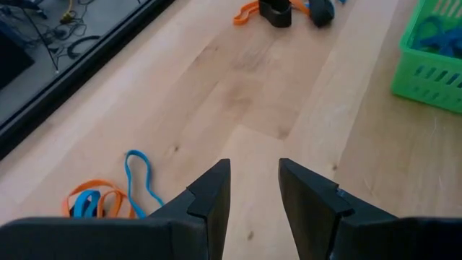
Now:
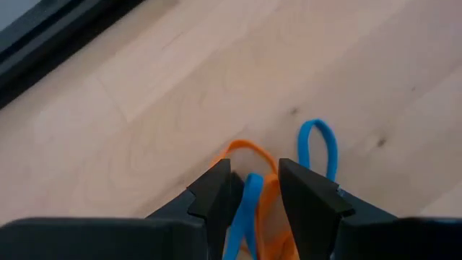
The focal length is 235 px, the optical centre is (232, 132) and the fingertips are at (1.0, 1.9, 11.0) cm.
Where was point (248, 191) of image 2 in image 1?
[85, 210]
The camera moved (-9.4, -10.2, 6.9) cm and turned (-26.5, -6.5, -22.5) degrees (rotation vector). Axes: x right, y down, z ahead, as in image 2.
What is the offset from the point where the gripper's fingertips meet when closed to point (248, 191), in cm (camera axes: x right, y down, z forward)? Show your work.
In image 1: (85, 210)
Lens distortion: small
With the camera's turn undone = (85, 210) rotated by (26.5, 6.5, 22.5) degrees = (122, 46)
Parallax in y = 46 - 191 = -145 px
Pixels from centre = 46 - 132 = -86 px
Depth = (focal length · move down - pixels from centre · move ahead) / parallax = (235 · (-10.2) - (-86) · 6.9) / (-145) = (-2397 - (-593.4)) / (-145) = -1803.6 / (-145) = 12.4 cm
Right of the camera = (x - centre x) · depth / focal length = (248 - 232) · 12.4 / 235 = 0.8 cm
Down from the camera = (y - centre y) · depth / focal length = (191 - 132) · 12.4 / 235 = 3.1 cm
Offset = (right, down, depth) - fingertips = (0.8, 3.1, 12.4) - (1.0, 1.9, 11.0) = (-0.2, 1.2, 1.4) cm
Between the fingers? maybe
